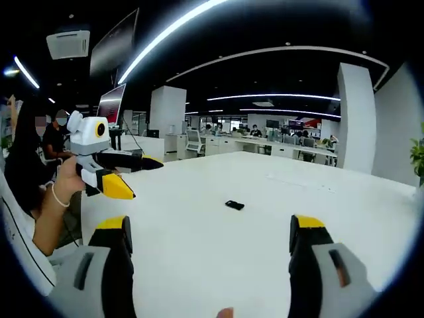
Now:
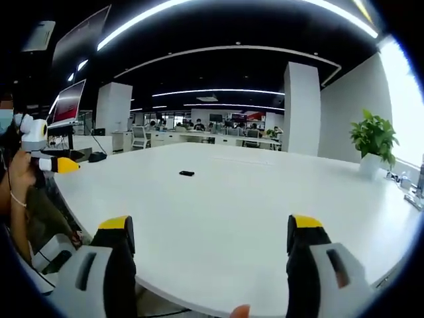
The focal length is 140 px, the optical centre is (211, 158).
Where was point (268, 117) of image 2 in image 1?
[324, 125]
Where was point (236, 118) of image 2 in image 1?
[293, 125]
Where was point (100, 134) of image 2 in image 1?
[153, 135]
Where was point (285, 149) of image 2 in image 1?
[341, 163]
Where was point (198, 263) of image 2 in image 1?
out of view
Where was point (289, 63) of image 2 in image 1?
[341, 64]
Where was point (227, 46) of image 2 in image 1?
[277, 47]
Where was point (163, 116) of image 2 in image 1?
[220, 120]
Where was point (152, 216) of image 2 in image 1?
[171, 272]
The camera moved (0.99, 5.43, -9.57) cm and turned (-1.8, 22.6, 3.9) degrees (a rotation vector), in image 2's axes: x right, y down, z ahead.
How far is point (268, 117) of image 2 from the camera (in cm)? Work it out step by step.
Same point in image 1: (324, 125)
Lens distortion: too large to triangulate
Depth by eye ≈ 516.6 cm
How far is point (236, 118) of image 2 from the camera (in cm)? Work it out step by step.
Same point in image 1: (293, 125)
Lens distortion: too large to triangulate
Depth by eye ≈ 516.9 cm
